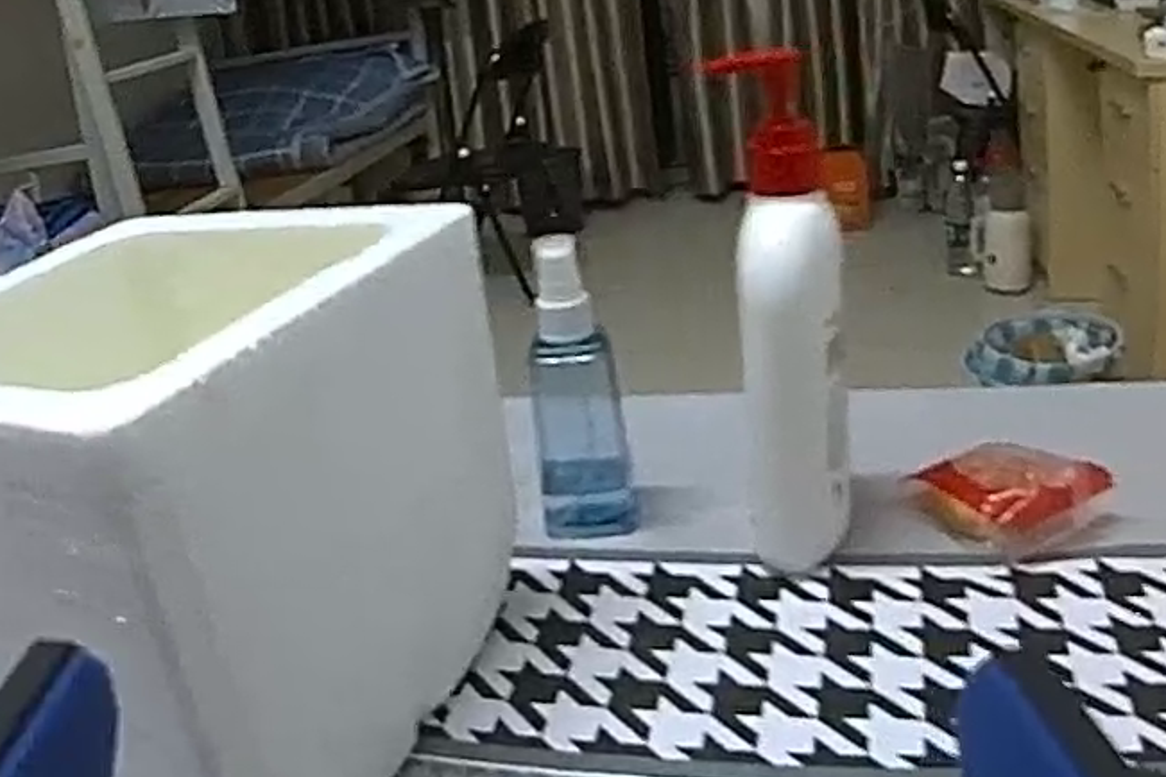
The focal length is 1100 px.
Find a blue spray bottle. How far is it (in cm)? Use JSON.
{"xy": [577, 400], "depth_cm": 45.3}
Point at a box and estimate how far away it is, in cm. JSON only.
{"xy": [219, 457], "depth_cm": 25.8}
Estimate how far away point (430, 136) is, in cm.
398.1
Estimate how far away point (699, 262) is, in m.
3.246
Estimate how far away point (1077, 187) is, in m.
2.424
